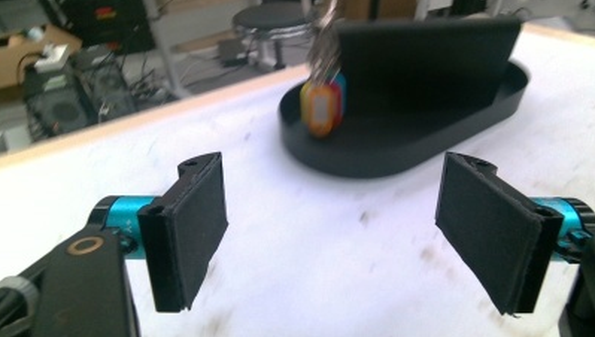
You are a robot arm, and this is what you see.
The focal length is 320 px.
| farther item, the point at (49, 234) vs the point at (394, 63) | the point at (394, 63) |
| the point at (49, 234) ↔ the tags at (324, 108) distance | 252 mm |
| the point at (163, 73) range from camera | 2025 mm |
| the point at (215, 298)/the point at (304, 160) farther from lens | the point at (304, 160) |
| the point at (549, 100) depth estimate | 360 mm |
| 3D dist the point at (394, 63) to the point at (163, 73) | 2005 mm |
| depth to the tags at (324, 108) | 309 mm |
